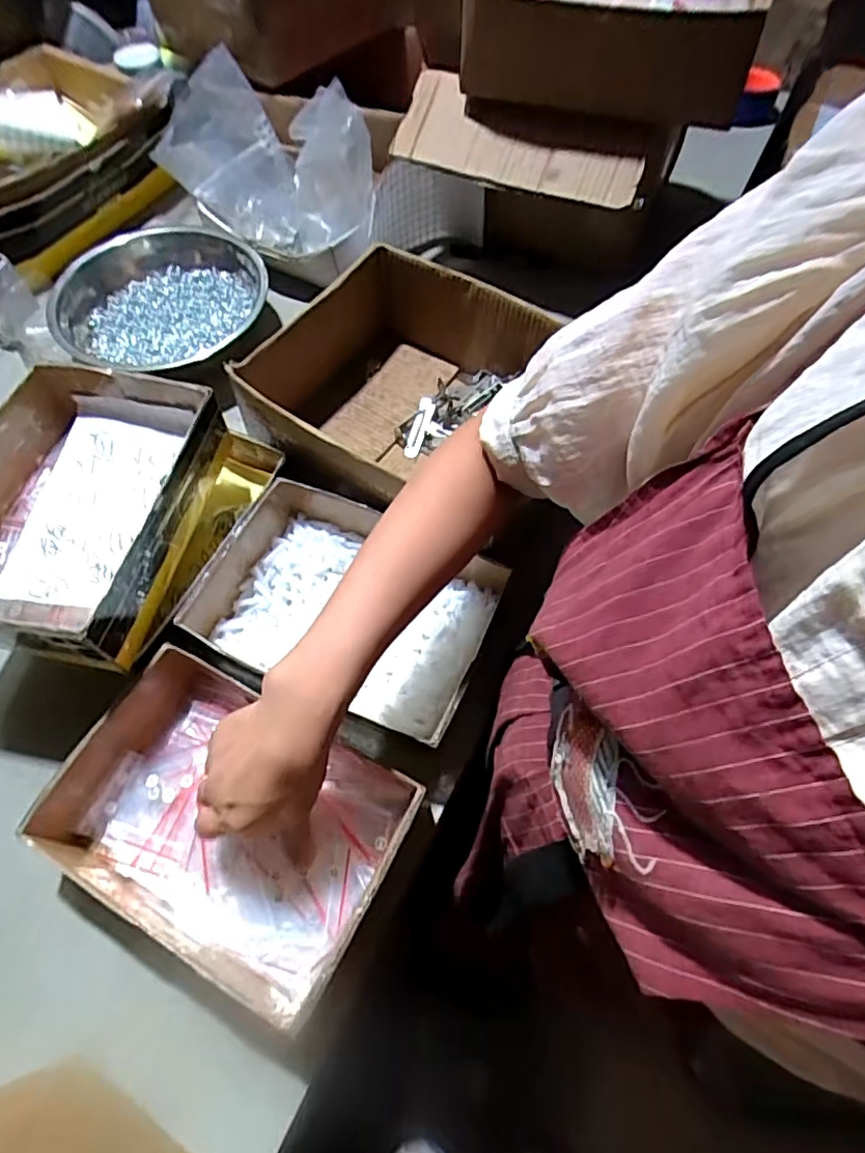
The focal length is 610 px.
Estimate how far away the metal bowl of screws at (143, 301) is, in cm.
74.6
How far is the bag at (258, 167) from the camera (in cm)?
79.2
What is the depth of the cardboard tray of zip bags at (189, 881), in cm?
46.6
